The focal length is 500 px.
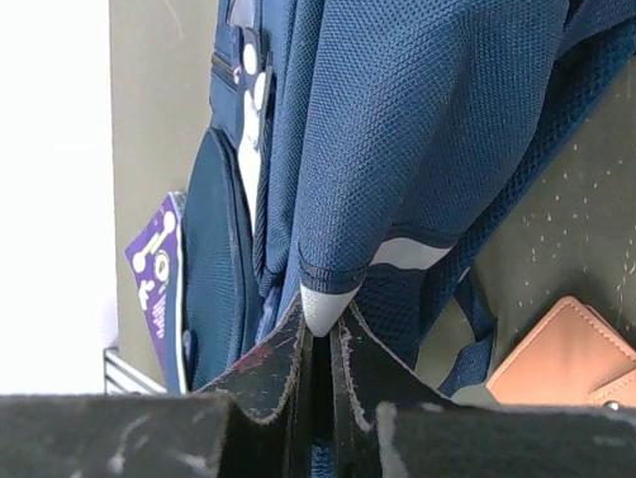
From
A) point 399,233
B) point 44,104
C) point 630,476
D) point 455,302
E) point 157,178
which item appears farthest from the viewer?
point 44,104

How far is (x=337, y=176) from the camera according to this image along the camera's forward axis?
10.8 cm

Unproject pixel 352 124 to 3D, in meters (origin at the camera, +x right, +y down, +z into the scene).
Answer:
(0.008, -0.024, 0.106)

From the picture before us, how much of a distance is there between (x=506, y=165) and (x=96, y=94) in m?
0.779

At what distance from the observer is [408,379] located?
0.082 meters

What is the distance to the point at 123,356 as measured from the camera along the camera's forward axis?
0.769 metres

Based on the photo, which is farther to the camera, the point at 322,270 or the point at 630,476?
the point at 322,270

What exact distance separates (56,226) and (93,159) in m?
0.116

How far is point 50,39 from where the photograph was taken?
0.728 m

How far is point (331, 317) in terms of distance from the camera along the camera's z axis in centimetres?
11.3

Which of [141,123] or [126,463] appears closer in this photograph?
[126,463]

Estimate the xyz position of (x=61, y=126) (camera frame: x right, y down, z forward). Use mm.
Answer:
(-382, -168, 747)

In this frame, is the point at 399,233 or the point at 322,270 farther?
the point at 399,233

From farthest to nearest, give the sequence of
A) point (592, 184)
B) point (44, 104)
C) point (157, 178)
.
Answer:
point (44, 104) → point (157, 178) → point (592, 184)

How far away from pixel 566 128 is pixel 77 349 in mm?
800

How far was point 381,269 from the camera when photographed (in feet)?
0.476

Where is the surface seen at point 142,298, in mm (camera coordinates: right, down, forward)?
(-218, 74, 626)

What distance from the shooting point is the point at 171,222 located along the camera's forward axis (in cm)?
56.6

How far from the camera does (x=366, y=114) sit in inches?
4.09

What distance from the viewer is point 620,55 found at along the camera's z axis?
0.581ft

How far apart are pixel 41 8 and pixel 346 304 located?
0.804m

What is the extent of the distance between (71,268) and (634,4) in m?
0.790

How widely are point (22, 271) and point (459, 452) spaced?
826 mm
